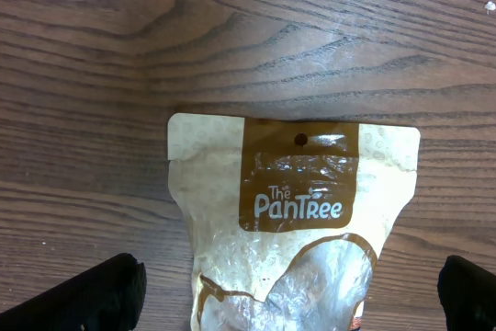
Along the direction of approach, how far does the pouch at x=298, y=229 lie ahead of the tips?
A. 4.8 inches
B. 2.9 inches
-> B
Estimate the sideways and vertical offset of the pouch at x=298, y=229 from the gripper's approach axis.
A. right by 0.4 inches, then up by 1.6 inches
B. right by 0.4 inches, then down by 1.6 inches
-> B
